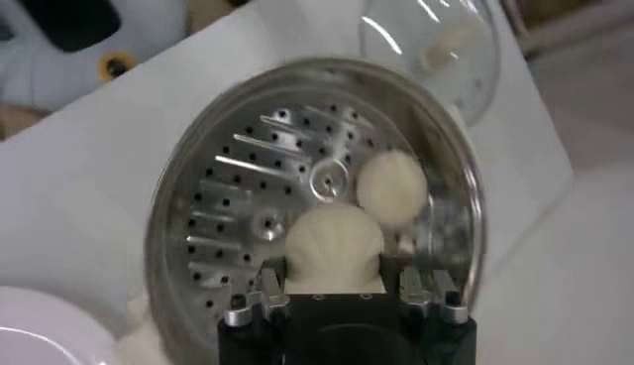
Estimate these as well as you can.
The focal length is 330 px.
the depth at the spot at pixel column 67, row 166?
37.4 centimetres.
the depth at the spot at pixel column 158, row 243?
24.1 centimetres.
the depth at the spot at pixel column 97, row 194?
38.5 centimetres.
the depth at the spot at pixel column 572, row 62?
116.4 centimetres.
the depth at the spot at pixel column 456, row 81?
56.5 centimetres.
the depth at the spot at pixel column 163, row 264?
25.9 centimetres.
Please estimate how far the spot at pixel column 163, row 264 lies from the spot at pixel column 67, row 166.
22.1 centimetres.
Can you measure the spot at pixel column 158, row 243 to the spot at pixel column 572, row 62?
146.8 centimetres.
